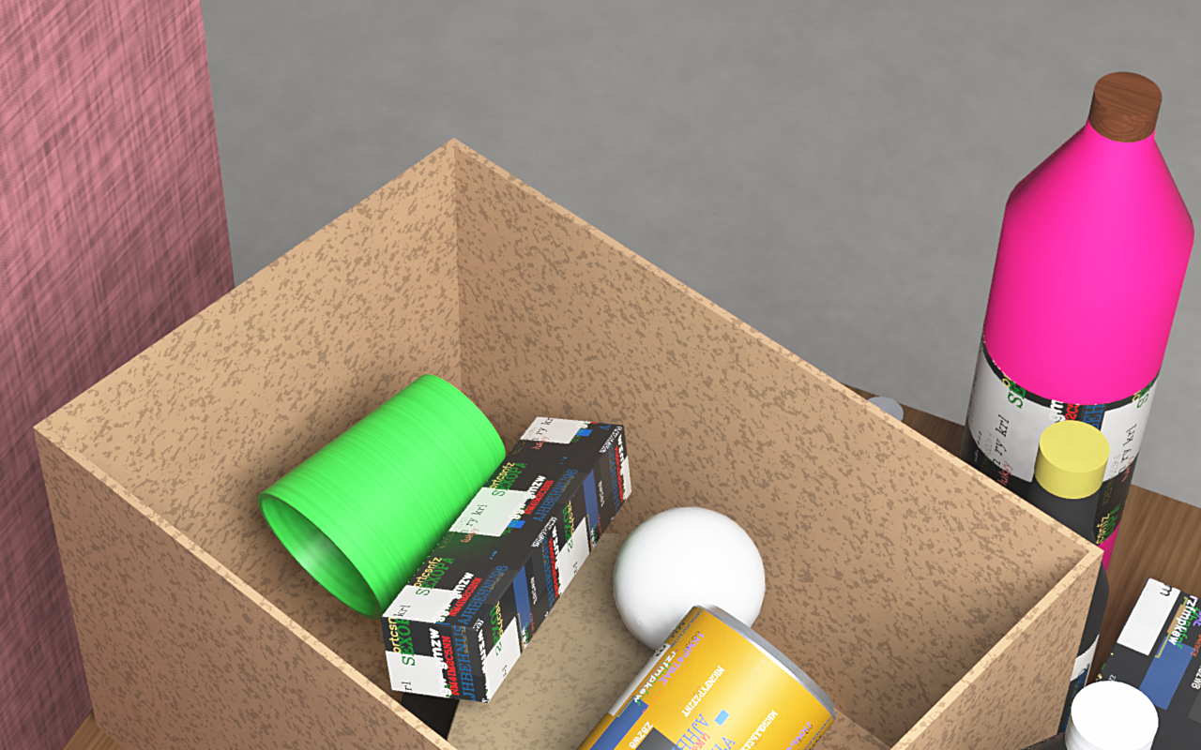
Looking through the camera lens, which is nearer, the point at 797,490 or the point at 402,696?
the point at 797,490

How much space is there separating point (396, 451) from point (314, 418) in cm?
11.8

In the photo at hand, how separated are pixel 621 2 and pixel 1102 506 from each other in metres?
1.533

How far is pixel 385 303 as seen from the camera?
1254 mm

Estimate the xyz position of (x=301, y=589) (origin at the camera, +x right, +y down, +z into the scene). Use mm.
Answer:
(-155, 111, 1315)

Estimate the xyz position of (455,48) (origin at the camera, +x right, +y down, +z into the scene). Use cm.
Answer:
(-15.2, -34.2, 265.7)

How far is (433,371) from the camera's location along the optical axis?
132.4cm

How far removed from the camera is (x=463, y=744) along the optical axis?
109.2 cm

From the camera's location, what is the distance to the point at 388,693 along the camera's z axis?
1.271m

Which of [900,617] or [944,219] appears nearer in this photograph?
[900,617]

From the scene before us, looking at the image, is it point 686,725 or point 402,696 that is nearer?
point 686,725

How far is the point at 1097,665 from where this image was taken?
1.296 meters

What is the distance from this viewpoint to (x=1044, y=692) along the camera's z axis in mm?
1106

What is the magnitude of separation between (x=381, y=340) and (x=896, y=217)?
1294 mm

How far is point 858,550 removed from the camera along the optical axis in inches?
46.44

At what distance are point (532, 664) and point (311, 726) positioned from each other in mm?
114

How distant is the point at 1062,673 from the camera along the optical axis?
111.2cm
